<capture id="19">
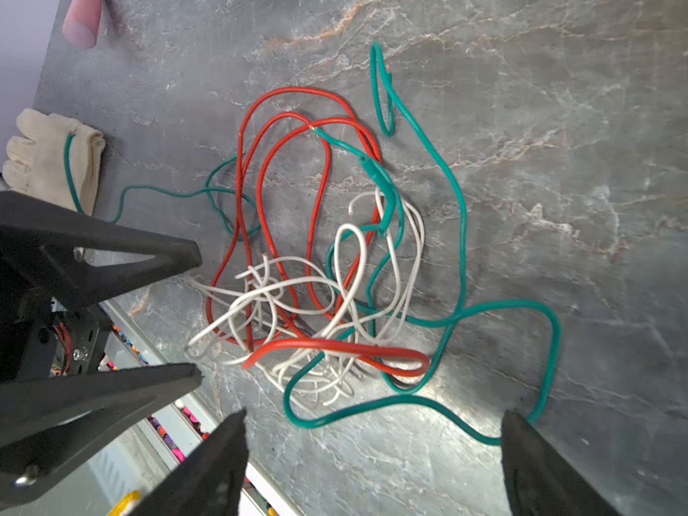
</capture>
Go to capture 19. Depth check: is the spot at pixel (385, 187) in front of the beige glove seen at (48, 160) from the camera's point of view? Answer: yep
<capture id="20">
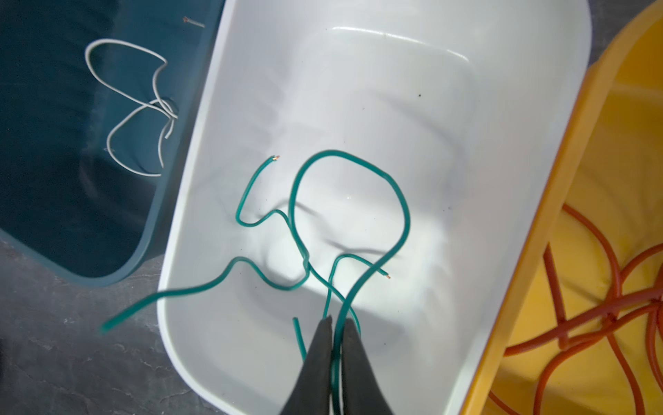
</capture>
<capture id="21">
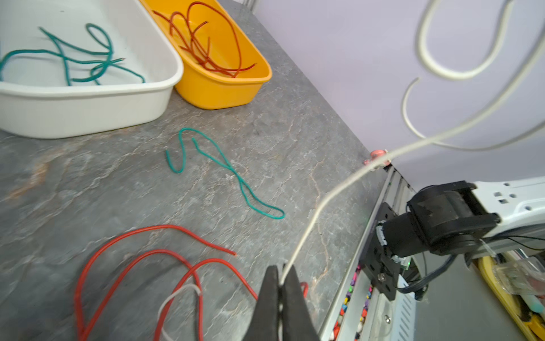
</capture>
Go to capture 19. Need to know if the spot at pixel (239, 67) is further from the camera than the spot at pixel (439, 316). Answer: yep
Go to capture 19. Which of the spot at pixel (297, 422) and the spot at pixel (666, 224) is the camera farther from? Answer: the spot at pixel (297, 422)
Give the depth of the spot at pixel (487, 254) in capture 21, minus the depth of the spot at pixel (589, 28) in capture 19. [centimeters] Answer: 38 cm
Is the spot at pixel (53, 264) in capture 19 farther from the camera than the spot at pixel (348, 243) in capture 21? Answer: nope
